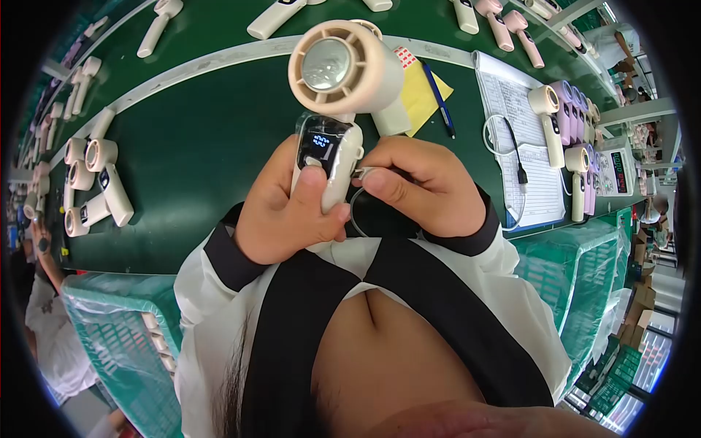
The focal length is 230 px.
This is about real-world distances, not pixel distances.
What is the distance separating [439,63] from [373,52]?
0.283m

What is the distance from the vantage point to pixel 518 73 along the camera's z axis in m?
0.269

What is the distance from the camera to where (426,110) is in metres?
0.271

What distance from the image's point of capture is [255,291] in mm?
178

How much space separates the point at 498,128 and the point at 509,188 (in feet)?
0.332

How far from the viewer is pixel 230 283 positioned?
18.1cm

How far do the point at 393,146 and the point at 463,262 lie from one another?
131mm

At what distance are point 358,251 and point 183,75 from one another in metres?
0.375

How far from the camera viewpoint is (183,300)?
0.203 m

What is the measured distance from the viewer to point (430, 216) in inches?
5.72

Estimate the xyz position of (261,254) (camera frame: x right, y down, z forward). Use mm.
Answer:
(-66, 25, 160)

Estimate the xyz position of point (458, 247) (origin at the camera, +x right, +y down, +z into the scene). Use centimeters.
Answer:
(10.6, 2.4, 19.8)

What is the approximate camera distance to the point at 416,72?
0.265 m

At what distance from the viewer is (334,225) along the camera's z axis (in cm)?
15.0

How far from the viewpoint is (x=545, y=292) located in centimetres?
33.9

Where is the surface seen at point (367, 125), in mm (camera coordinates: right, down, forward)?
(23, -120, 258)
